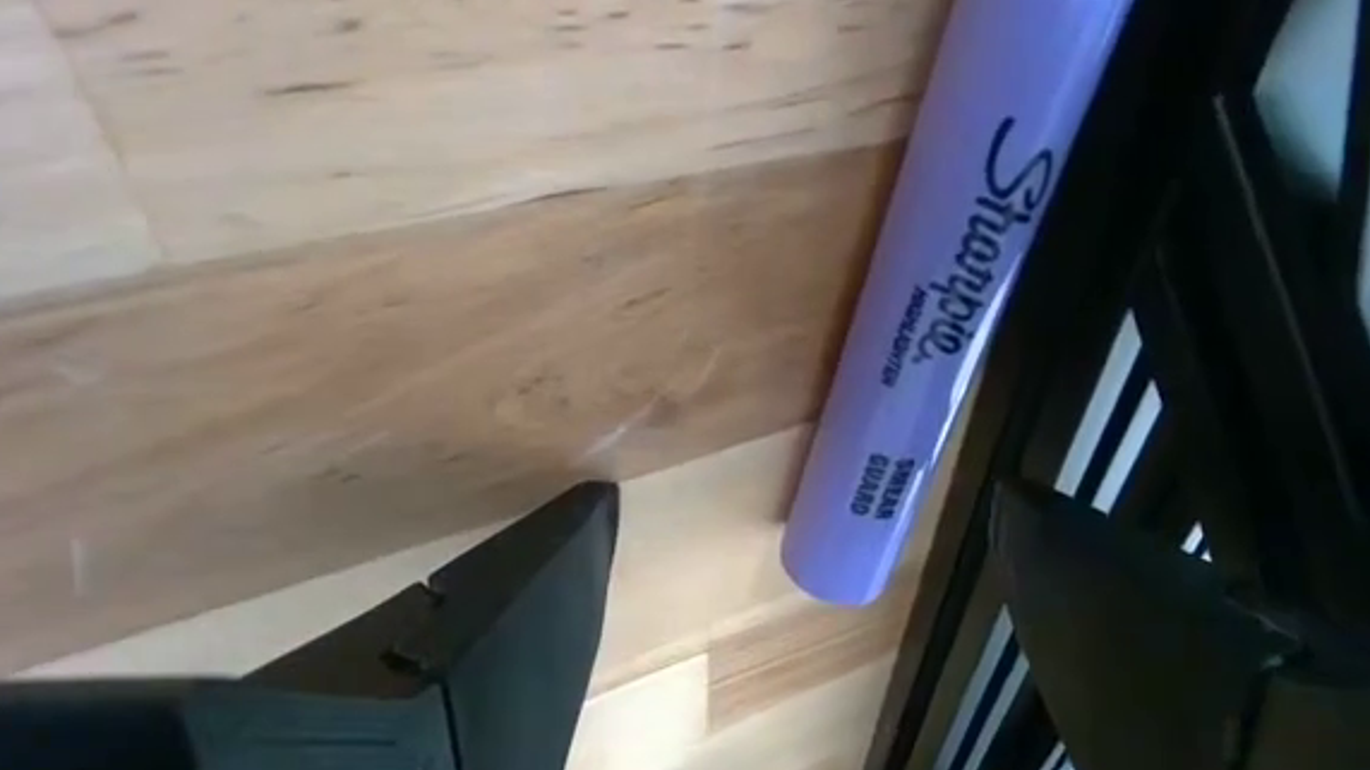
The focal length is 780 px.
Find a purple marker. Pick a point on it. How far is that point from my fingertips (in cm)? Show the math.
Where the fingertips would meet: at (813, 507), depth ≈ 10.9 cm
Purple marker: at (963, 277), depth ≈ 9.5 cm
Ahead = object depth − fingertip depth = 9.5 − 10.9 = -1.4 cm
Right of the fingertips ≈ 1.7 cm
Down from the fingertips ≈ -3.0 cm
Distance = √(ahead² + right² + down²) = √((-1.4)² + 1.7² + (-3.0)²) = 3.7 cm
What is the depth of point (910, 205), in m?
0.094
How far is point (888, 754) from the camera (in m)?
0.215
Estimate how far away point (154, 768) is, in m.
0.037
